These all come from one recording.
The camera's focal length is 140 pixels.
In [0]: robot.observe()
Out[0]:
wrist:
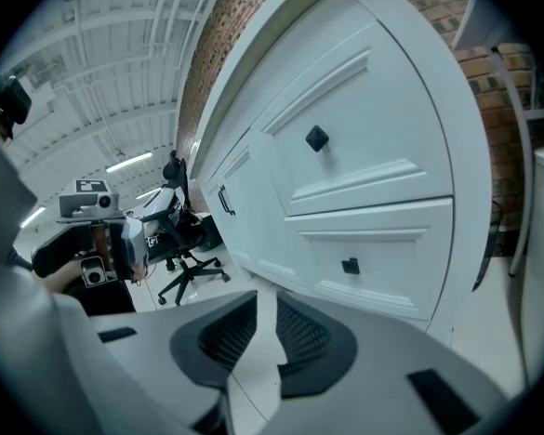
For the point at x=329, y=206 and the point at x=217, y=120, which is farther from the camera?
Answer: point at x=217, y=120
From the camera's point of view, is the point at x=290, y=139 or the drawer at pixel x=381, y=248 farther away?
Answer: point at x=290, y=139
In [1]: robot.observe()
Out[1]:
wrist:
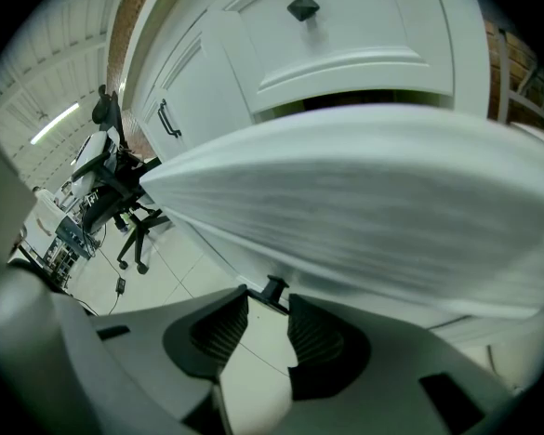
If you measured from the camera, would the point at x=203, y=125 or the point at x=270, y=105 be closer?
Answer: point at x=270, y=105
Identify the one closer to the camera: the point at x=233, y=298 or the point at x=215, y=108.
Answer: point at x=233, y=298
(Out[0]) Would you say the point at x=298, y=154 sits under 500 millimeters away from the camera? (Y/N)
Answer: Y.
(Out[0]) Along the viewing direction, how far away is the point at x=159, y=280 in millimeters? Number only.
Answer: 1360
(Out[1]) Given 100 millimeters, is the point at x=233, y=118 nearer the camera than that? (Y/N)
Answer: N.
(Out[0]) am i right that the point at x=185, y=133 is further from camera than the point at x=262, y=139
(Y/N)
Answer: Y.
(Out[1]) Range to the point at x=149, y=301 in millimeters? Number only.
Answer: 481
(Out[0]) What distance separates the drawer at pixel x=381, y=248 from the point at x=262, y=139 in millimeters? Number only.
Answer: 296
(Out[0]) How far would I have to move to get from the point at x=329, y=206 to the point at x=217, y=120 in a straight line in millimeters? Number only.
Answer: 369
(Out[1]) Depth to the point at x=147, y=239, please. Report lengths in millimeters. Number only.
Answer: 875
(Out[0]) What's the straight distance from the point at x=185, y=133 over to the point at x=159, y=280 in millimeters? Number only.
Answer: 2221
